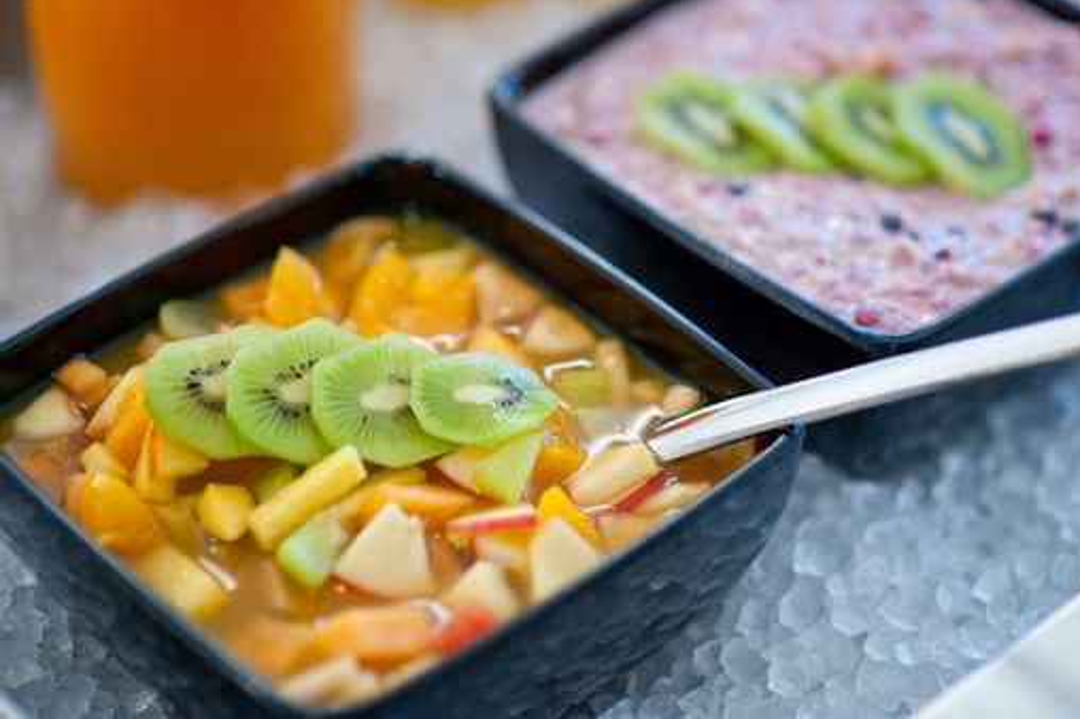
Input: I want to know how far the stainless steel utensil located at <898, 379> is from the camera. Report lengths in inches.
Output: 32.1
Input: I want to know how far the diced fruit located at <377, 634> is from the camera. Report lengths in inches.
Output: 29.3
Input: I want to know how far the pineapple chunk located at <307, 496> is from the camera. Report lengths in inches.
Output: 30.5
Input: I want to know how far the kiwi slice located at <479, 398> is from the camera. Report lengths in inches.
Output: 31.5
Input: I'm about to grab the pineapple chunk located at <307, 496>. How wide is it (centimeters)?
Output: 1.1
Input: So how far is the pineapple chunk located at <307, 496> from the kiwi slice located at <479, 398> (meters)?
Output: 0.063
